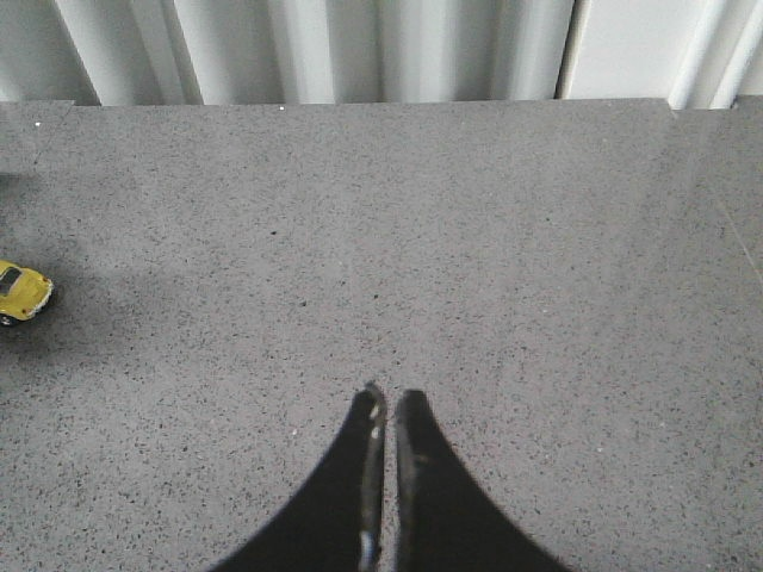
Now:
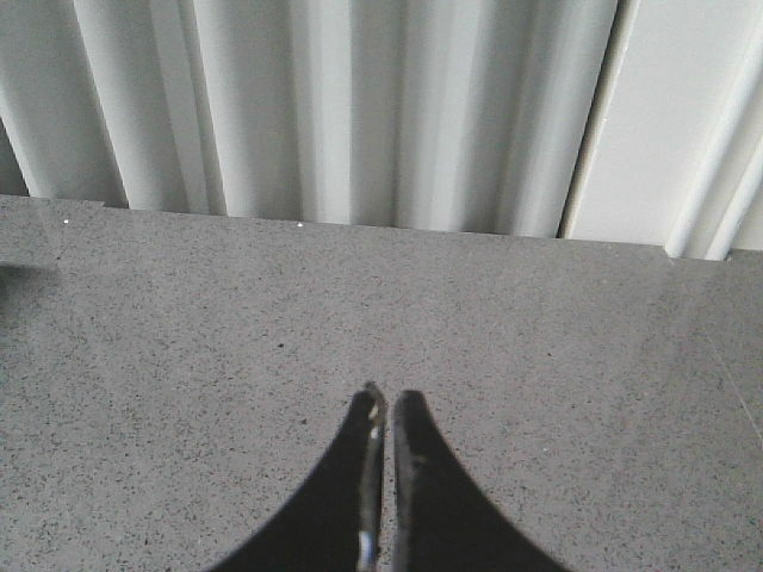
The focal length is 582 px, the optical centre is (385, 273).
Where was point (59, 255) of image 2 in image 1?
[35, 160]
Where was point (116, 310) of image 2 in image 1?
[102, 210]
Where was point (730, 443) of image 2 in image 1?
[731, 290]
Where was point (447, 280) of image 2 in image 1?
[440, 153]
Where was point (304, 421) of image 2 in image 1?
[304, 303]
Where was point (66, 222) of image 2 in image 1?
[37, 124]
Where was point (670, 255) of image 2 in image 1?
[673, 107]
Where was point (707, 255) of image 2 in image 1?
[712, 104]
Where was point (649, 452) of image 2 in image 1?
[649, 305]
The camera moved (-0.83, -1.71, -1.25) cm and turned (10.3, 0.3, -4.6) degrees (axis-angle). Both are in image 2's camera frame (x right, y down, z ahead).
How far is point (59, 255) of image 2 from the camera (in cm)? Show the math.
In image 1: (35, 160)
Lens distortion: small
Without the rotation = (35, 160) rotated by (-10.3, -0.3, 4.6) degrees = (45, 239)
Parallax in y = 239 − 255 = -16 px
Pixels from centre = 239 − 273 = -34 px
Depth = (focal length × move down − pixels from centre × move ahead) ÷ parallax = (582 × (-1.71) − (-34) × (-1.25)) ÷ (-16) = (-995.22 − 42.5) ÷ (-16) = -1037.72 ÷ (-16) = 64.9 cm
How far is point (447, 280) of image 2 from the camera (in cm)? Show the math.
In image 1: (440, 153)
Lens distortion: small
Without the rotation = (440, 153) rotated by (-10.3, -0.3, 4.6) degrees = (441, 264)
Parallax in y = 264 − 280 = -16 px
Pixels from centre = 264 − 273 = -9 px
Depth = (focal length × move down − pixels from centre × move ahead) ÷ parallax = (582 × (-1.71) − (-9) × (-1.25)) ÷ (-16) = (-995.22 − 11.25) ÷ (-16) = -1006.47 ÷ (-16) = 62.9 cm
